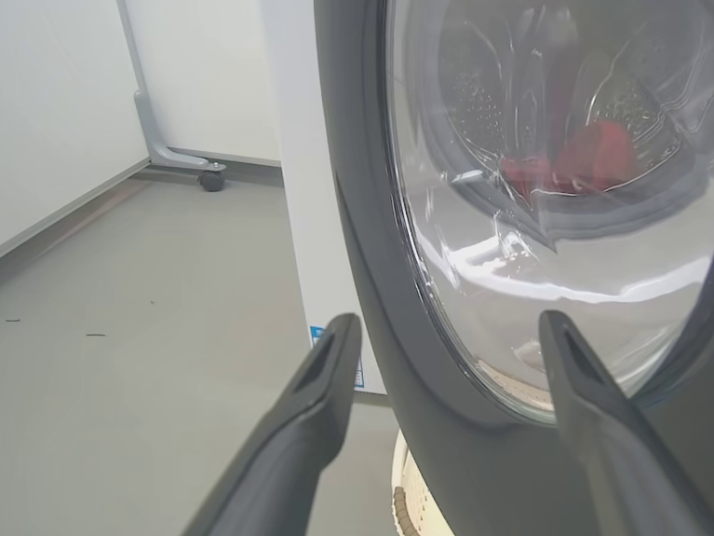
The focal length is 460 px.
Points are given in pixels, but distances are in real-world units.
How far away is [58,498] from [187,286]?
1.059 ft

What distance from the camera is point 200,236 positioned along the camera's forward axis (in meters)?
0.844

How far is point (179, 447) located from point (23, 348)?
24.1cm

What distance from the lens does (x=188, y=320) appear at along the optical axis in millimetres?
690

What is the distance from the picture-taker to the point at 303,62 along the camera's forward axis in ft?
1.275

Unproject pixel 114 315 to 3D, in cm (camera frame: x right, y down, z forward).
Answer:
(-32.3, 6.5, 67.7)

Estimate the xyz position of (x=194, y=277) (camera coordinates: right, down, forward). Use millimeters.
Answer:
(-246, 15, 758)

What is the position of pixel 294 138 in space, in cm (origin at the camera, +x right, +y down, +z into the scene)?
(-5.5, -11.9, 43.7)

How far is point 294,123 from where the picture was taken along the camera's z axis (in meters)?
0.427

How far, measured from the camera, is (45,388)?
57.9cm

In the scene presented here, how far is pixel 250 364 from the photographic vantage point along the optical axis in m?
0.645

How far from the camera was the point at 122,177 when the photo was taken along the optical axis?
947mm

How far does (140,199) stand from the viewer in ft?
2.947

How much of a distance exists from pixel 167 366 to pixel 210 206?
1.255ft

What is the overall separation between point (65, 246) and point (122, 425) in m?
0.349

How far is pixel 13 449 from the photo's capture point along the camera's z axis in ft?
1.699
